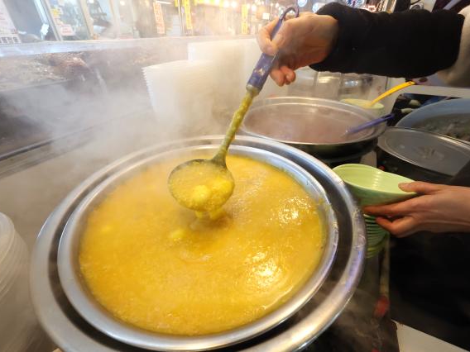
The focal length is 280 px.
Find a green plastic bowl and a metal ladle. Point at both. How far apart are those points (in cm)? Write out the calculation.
Green plastic bowl: pixel (373, 184), depth ≈ 46.5 cm
Metal ladle: pixel (218, 162), depth ≈ 44.8 cm
Offset across the image ≈ 25.7 cm
Depth offset = 46.5 − 44.8 = 1.7 cm
Total distance = √(offset across the image² + depth offset²) = √(25.7² + 1.7²) = 25.8 cm
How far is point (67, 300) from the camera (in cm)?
29.0
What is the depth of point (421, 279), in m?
0.576
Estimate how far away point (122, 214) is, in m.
0.424
